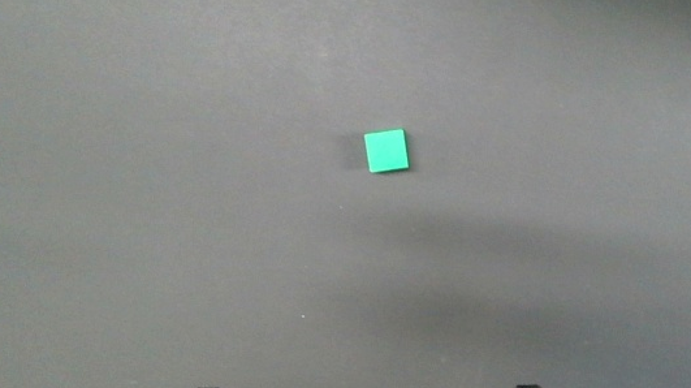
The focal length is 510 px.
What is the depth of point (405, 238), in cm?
51.8
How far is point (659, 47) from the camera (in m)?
0.478
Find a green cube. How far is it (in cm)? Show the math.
Pixel: (385, 145)
Opposite edges: (383, 130), (389, 170)
Apparent size = √((389 - 383)² + (170 - 130)²) = 40 px
Actual size ≈ 3.8 cm
Depth = focal length × actual size / apparent size = 510 × 3.8 / 40 = 48.5 cm
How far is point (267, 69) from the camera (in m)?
0.476
